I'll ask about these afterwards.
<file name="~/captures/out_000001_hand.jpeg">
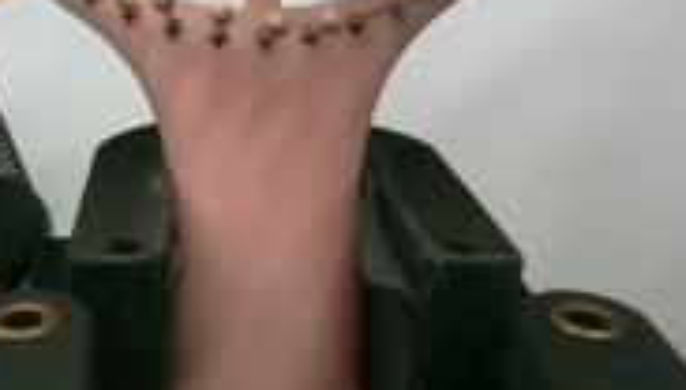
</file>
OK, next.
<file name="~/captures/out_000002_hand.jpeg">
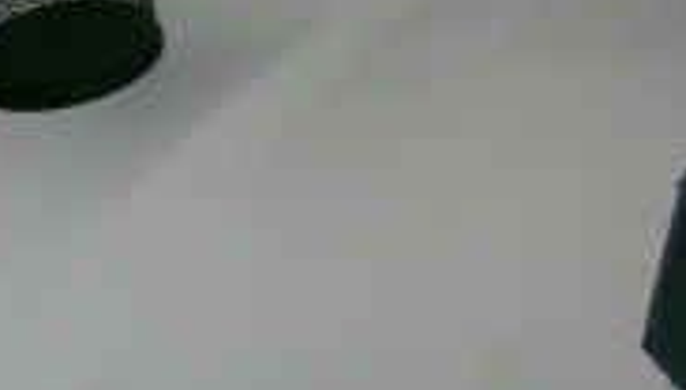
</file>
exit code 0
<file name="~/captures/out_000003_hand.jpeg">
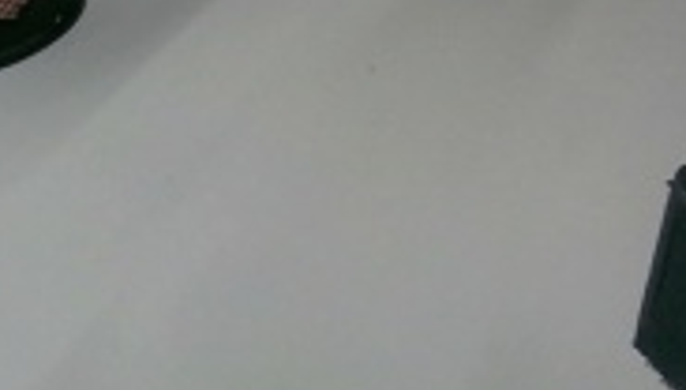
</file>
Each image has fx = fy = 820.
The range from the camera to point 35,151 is 24.5 cm.
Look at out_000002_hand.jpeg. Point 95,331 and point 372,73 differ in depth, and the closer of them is point 95,331.
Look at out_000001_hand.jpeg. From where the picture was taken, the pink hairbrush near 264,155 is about 8.7 cm away.
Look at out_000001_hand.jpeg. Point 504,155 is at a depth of 27.1 cm.
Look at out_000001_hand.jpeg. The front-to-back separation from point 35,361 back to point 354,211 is 3.0 cm.
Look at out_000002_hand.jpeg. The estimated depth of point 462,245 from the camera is 23.1 cm.
